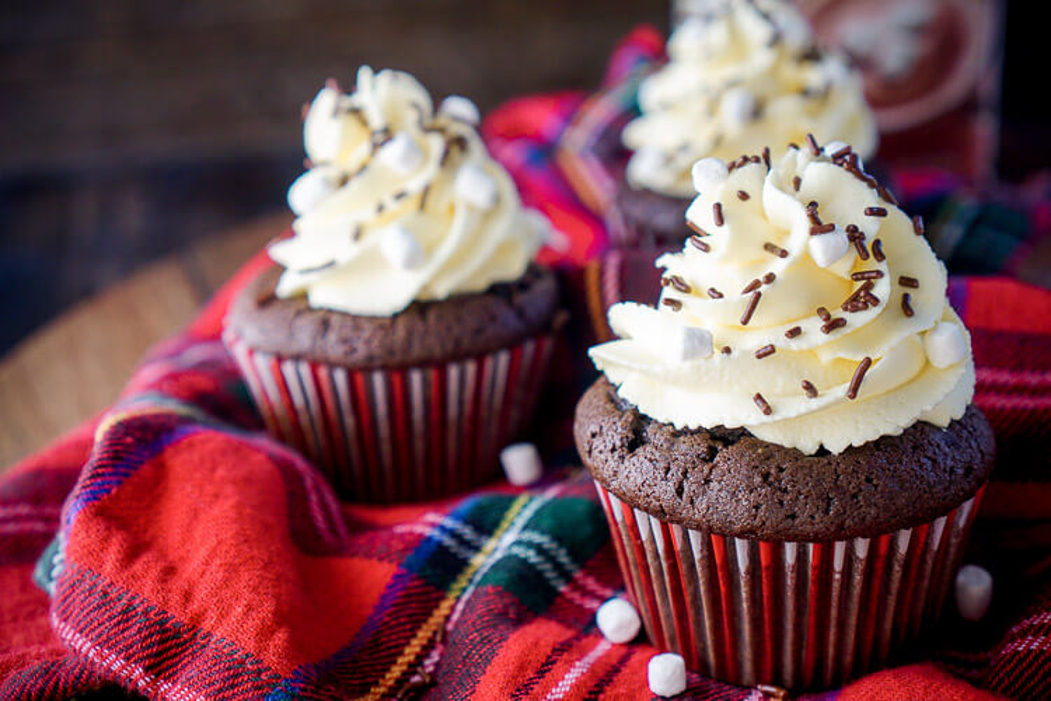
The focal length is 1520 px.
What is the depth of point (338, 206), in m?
0.341
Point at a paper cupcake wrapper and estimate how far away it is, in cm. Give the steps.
Position in the image: (784, 595)
Endpoints: (629, 592), (943, 597)
Size in the image = √((943 - 629)² + (597 - 592)²) = 314 px
True size ≈ 5.6 cm
Distance = focal length × true size / size in the image = 1520 × 5.6 / 314 = 27.1 cm
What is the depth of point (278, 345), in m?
0.335
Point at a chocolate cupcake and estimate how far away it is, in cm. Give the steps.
Position in the image: (789, 428)
Endpoints: (781, 684), (810, 138)
Size in the image = √((810 - 781)² + (684 - 138)²) = 547 px
True size ≈ 9.5 cm
Distance = focal length × true size / size in the image = 1520 × 9.5 / 547 = 26.4 cm
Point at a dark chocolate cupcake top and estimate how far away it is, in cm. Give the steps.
Position in the image: (779, 475)
Endpoints: (586, 463), (981, 484)
Size in the image = √((981 - 586)² + (484 - 463)²) = 396 px
True size ≈ 6.7 cm
Distance = focal length × true size / size in the image = 1520 × 6.7 / 396 = 25.7 cm
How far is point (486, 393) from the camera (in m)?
0.345
